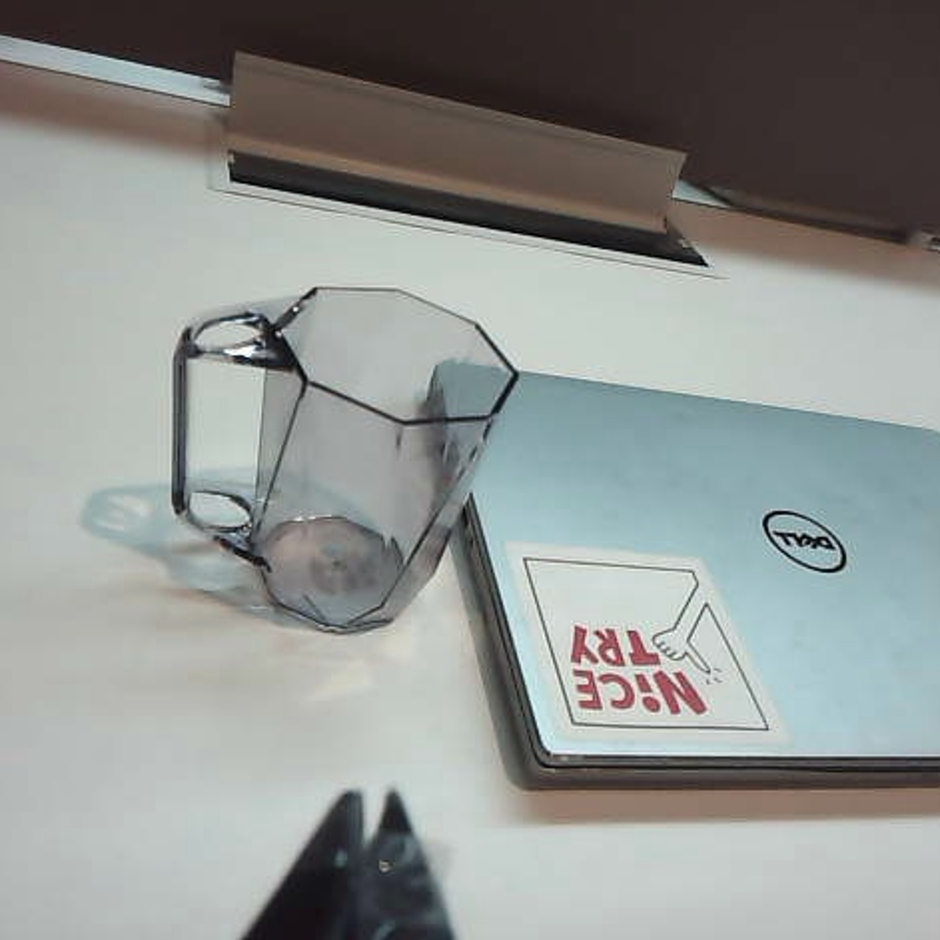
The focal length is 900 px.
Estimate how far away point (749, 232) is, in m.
0.814
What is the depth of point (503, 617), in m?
0.327
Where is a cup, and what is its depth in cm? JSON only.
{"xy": [354, 464], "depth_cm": 27.3}
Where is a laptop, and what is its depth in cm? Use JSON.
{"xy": [803, 583], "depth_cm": 39.1}
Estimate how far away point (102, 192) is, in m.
0.533
